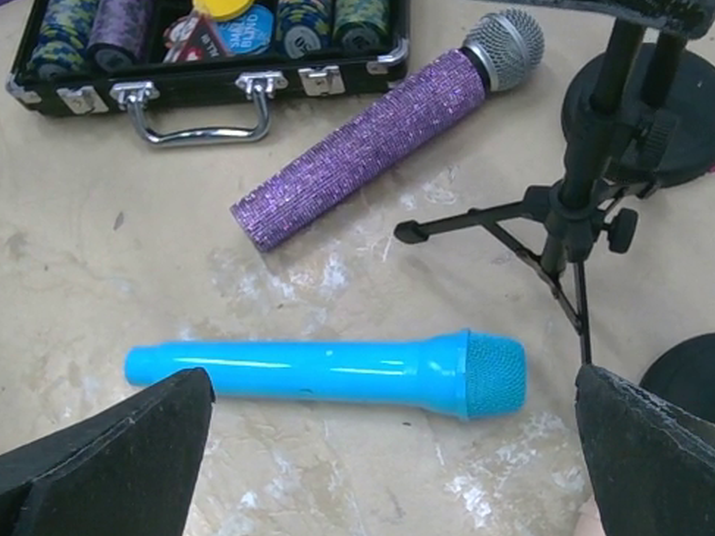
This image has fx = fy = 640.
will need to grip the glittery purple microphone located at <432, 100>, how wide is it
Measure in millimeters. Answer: 39 millimeters.
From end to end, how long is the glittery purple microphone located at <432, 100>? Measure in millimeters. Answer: 233 millimeters.
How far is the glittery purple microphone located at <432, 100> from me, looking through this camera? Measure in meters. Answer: 0.410 meters.
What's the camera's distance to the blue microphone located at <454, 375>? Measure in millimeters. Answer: 332 millimeters.
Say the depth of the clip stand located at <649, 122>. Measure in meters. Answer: 0.232 meters.
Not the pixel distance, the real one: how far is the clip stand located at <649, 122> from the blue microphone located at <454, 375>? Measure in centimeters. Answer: 15.7 centimeters.
